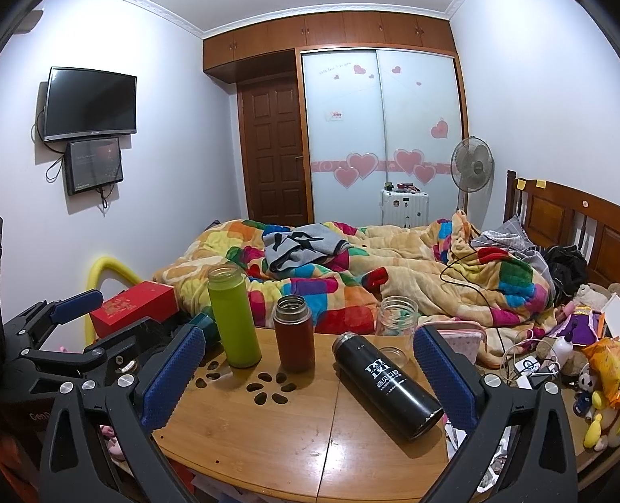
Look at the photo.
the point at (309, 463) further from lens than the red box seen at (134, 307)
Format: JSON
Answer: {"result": false}
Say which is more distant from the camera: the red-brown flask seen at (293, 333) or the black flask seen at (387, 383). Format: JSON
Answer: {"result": "red-brown flask"}
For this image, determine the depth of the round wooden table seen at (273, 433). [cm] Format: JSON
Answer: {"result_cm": 26.8}
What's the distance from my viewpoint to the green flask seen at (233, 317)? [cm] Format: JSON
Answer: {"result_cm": 36.4}
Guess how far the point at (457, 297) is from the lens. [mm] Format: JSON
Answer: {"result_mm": 688}
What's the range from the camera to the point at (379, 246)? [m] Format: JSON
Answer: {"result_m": 1.142}
